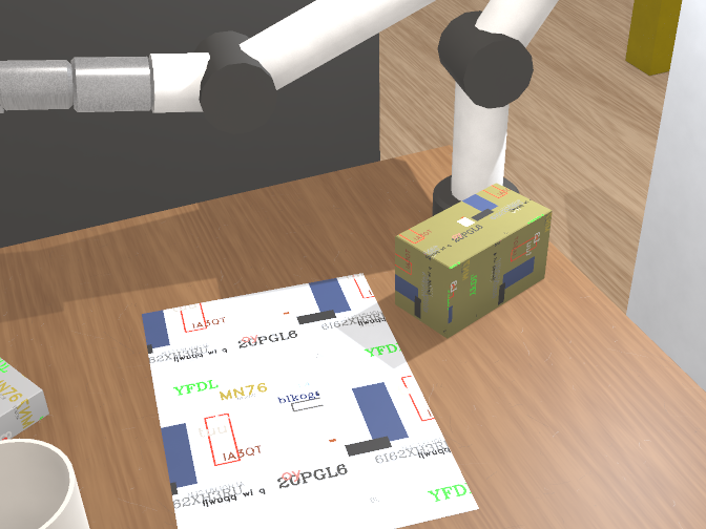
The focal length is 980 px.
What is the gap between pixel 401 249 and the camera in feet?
2.792

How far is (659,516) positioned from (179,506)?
1.117 ft

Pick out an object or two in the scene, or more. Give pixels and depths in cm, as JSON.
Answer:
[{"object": "box", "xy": [471, 258], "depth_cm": 82.4}]

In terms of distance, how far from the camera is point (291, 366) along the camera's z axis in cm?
82.9

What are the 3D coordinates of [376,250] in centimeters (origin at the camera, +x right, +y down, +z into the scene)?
(2.3, -1.4, 96.6)

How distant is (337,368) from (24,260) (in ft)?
1.162

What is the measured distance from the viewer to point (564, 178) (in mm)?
2421

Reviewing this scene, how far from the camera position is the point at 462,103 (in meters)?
0.911

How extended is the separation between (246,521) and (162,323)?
24.3cm

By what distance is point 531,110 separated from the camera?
8.917 ft

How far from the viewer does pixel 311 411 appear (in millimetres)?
785

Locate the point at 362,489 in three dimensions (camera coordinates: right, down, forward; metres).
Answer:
(0.007, 0.165, 0.719)

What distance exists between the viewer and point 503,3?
33.98 inches

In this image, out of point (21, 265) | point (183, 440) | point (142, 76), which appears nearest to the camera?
point (183, 440)

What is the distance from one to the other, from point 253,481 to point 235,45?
1.203 feet

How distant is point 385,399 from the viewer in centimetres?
79.5

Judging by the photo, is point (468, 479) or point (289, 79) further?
point (289, 79)
